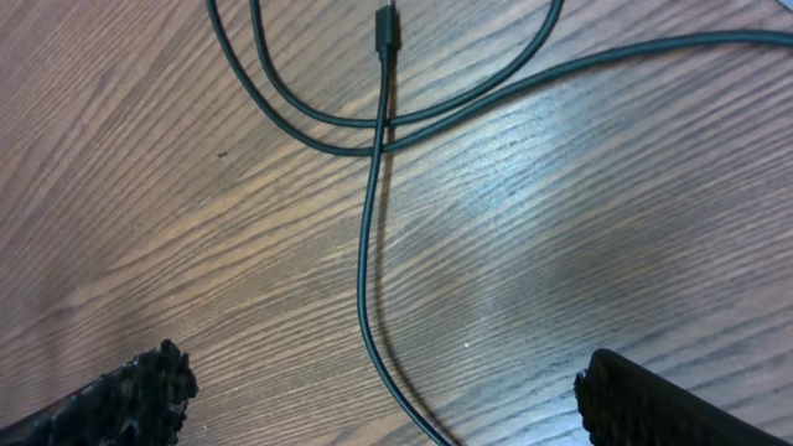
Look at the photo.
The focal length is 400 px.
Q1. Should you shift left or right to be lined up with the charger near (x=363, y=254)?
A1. Left, that's it.

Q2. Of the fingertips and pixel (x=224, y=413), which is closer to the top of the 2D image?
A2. The fingertips are closer to the top edge than pixel (x=224, y=413).

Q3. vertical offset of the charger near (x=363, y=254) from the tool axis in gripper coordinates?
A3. Shift 3.4 cm down.

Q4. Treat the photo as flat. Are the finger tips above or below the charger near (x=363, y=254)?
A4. In the photo, the finger tips are below the charger near (x=363, y=254).

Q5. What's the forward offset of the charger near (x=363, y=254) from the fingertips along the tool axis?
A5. About 11.5 cm, forward only.

